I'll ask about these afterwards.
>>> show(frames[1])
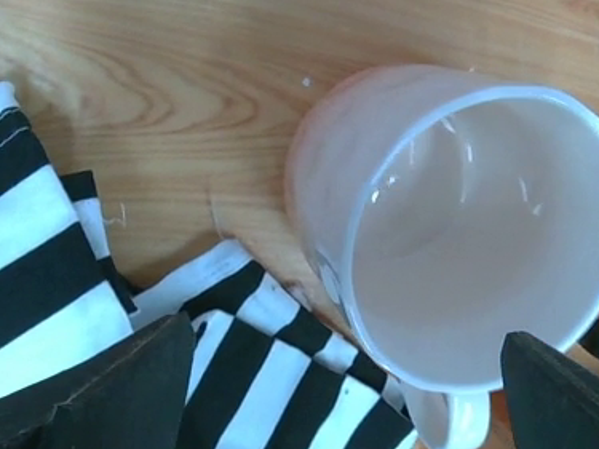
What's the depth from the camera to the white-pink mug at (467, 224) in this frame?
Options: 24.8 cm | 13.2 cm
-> 24.8 cm
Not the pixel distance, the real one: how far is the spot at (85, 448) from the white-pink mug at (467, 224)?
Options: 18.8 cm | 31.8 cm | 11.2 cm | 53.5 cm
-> 18.8 cm
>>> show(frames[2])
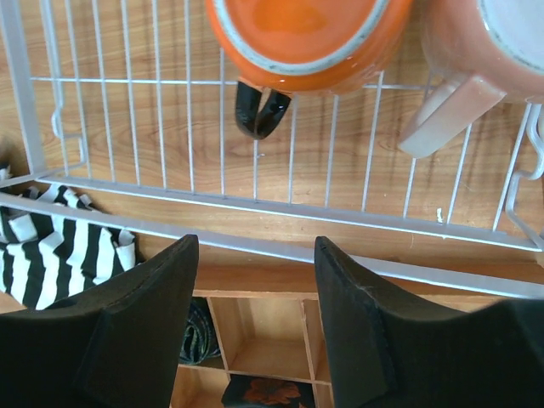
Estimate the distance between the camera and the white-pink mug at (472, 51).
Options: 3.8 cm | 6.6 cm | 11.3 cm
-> 11.3 cm
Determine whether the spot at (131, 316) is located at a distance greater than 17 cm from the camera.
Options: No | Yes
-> No
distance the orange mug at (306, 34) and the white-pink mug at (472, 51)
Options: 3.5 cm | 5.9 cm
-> 5.9 cm
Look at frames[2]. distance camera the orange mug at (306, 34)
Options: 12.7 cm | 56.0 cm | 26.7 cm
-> 12.7 cm
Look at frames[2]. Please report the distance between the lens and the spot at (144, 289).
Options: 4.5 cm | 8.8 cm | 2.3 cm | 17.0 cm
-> 8.8 cm
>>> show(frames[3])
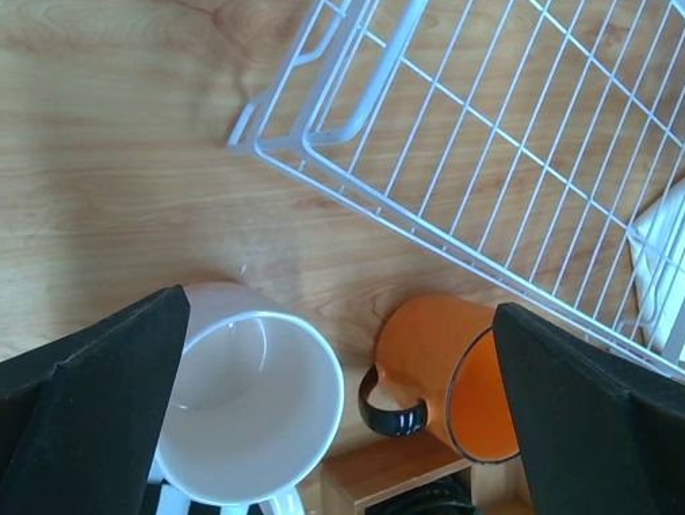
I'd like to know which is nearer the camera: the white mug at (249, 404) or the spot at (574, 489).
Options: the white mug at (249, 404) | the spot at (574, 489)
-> the spot at (574, 489)
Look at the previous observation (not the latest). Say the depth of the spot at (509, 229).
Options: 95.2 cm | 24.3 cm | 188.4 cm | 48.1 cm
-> 24.3 cm
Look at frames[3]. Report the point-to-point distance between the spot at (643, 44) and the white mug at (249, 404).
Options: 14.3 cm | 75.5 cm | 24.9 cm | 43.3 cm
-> 43.3 cm
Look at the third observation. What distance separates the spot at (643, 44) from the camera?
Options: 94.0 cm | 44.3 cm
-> 44.3 cm
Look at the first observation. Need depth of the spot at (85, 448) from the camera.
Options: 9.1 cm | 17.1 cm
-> 9.1 cm
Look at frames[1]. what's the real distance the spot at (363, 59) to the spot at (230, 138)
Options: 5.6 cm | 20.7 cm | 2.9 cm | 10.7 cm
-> 5.6 cm
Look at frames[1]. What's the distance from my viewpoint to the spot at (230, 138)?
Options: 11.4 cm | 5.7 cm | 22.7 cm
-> 22.7 cm
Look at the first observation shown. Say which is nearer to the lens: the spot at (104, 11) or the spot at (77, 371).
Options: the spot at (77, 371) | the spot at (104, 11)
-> the spot at (77, 371)
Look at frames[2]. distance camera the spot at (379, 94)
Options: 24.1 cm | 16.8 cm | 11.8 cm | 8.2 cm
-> 24.1 cm
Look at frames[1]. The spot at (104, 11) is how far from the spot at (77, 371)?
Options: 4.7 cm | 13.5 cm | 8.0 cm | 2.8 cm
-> 13.5 cm
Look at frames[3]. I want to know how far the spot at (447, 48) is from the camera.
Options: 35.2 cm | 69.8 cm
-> 35.2 cm
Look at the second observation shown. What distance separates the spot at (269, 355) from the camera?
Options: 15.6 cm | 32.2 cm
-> 32.2 cm
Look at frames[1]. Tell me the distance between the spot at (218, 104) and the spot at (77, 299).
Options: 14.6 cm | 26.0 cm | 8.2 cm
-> 8.2 cm
